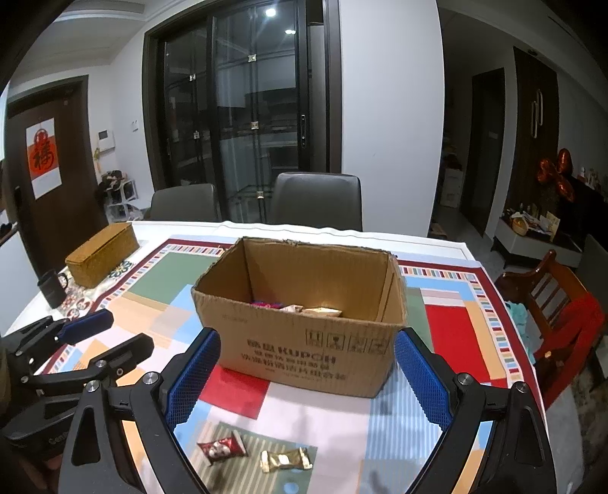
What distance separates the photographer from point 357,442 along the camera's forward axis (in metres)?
0.22

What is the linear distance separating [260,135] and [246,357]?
148.8 cm

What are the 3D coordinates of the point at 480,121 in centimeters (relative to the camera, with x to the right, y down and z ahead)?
(228.4, -184.6, 203.1)

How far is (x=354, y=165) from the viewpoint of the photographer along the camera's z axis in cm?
125.9

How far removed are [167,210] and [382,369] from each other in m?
1.01

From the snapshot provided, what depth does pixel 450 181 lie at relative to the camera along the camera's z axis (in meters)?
2.78

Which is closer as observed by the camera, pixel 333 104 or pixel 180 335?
pixel 180 335

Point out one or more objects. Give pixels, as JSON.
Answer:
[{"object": "wicker box", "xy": [103, 252]}]

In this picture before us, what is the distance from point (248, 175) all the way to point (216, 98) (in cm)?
64.5

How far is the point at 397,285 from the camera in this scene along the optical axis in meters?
0.26

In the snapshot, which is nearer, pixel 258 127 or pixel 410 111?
pixel 410 111

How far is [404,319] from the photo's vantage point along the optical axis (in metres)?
0.20

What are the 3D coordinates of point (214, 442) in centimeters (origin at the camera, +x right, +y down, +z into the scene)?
(-11.2, 21.7, 20.3)

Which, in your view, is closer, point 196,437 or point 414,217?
point 196,437

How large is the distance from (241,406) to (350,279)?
0.24 meters

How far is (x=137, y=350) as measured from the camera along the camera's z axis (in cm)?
11.6

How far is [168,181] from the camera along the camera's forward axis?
5.642ft

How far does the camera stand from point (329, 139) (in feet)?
4.00
